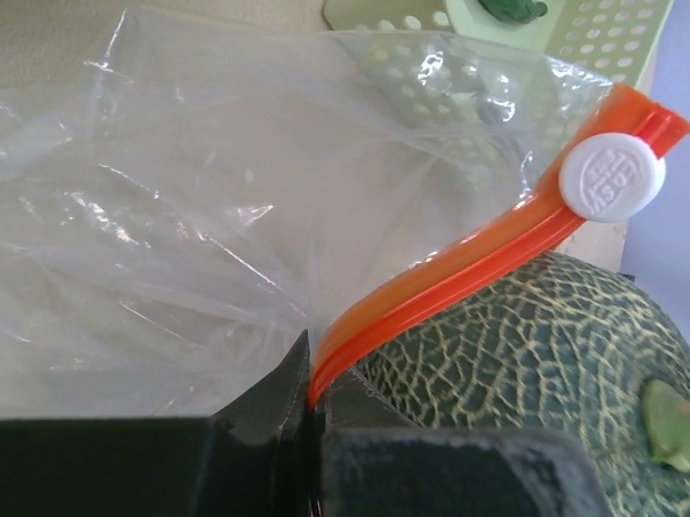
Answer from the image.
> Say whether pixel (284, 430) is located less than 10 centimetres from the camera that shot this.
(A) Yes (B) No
A
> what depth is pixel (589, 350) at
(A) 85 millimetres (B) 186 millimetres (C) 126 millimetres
C
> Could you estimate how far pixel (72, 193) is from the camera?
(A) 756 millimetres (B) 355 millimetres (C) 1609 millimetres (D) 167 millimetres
D
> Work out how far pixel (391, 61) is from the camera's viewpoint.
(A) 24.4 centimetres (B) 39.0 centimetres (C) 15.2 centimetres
A
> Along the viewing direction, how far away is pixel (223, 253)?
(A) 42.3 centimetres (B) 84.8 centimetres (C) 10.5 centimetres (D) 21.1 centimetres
D
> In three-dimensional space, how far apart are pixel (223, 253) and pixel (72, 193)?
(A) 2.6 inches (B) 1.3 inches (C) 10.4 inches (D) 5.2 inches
A
